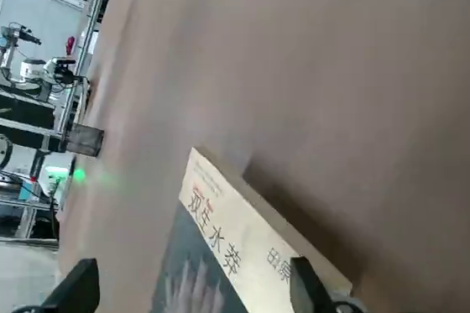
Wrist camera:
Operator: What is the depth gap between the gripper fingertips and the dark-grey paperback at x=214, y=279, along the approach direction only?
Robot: around 3.0 inches
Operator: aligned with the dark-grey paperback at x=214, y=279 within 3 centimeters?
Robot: no
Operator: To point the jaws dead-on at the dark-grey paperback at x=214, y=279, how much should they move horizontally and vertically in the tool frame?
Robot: right 0.3 inches and down 2.1 inches
